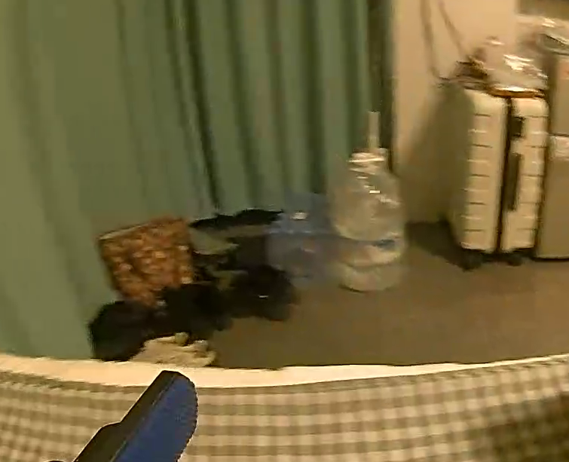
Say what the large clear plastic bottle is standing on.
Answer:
The large clear bottle is standing on the floor, in front of the curtain.
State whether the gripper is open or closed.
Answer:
Can't tell from this view
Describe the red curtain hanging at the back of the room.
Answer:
The curtain hanging there is green, not red.
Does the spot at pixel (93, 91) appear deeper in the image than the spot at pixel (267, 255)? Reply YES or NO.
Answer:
NO
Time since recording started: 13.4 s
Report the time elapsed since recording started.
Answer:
13.4 s
